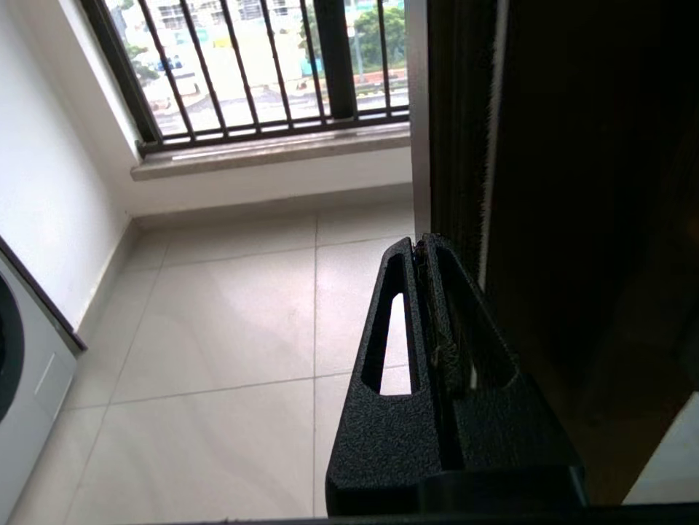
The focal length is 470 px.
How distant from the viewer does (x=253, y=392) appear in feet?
4.38

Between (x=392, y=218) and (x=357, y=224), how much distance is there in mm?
132

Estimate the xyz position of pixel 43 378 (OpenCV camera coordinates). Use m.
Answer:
(-0.791, 0.301, 1.264)

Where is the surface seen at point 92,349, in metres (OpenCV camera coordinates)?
(-0.792, 0.269, 1.500)

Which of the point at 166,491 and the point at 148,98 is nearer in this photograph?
the point at 166,491

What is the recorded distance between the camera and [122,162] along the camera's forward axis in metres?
1.70

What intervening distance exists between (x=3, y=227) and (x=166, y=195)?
1.974ft

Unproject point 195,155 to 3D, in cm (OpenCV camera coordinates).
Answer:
(-55.1, -38.3, 173.2)

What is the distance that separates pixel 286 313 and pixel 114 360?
525mm

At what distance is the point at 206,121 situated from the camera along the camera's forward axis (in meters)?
1.77

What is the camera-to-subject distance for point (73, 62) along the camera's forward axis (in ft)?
4.90

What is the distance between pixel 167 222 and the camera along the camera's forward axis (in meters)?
1.87

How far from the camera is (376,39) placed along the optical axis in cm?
157.1

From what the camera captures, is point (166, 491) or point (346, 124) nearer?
point (166, 491)

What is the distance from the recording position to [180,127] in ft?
5.82

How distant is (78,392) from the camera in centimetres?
139.1

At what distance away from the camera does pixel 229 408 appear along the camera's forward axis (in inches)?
51.45

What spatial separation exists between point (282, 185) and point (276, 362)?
2.332 ft

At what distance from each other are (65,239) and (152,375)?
501mm

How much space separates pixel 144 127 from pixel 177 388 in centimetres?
96.7
